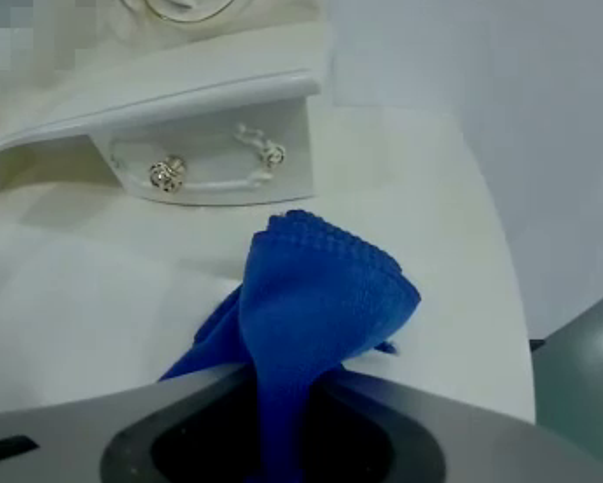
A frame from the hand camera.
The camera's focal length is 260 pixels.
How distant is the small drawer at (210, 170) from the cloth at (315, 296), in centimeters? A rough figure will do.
They're about 11 cm apart.
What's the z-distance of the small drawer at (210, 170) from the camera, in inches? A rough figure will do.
I'd estimate 6 in.
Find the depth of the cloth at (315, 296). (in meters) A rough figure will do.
0.10 m, roughly.
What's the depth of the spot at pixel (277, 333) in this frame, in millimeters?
The spot at pixel (277, 333) sits about 96 mm away.
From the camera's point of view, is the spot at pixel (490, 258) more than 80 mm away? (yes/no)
Yes.
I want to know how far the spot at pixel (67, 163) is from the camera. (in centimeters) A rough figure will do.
The spot at pixel (67, 163) sits about 28 cm away.
